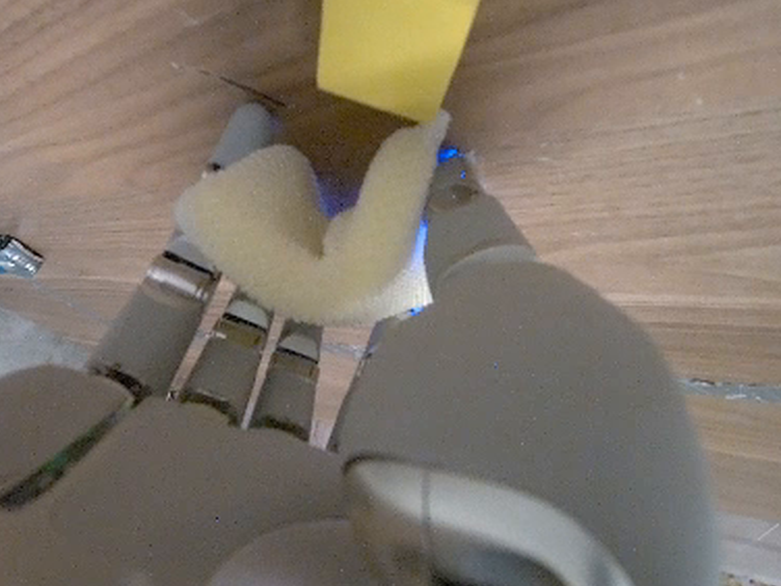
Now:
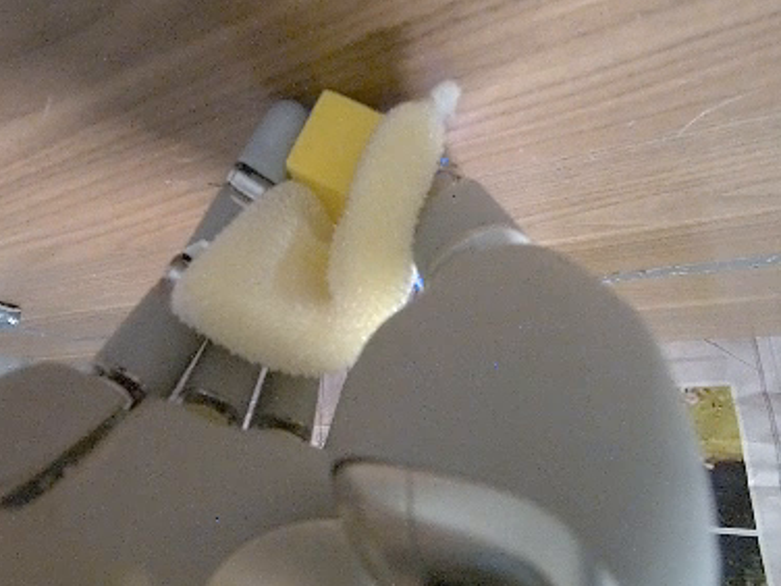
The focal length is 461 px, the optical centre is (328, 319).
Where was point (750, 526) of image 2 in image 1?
out of view
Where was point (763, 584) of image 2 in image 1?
out of view
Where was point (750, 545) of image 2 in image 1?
out of view
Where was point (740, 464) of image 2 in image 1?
out of view
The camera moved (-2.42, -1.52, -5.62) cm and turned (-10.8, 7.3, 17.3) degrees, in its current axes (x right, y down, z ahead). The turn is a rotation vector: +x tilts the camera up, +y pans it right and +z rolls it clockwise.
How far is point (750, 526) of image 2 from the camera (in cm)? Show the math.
In image 1: out of view, so can't triangulate
Depth ≈ 43.2 cm
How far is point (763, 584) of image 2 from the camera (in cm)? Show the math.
In image 1: out of view, so can't triangulate
Depth ≈ 41.9 cm
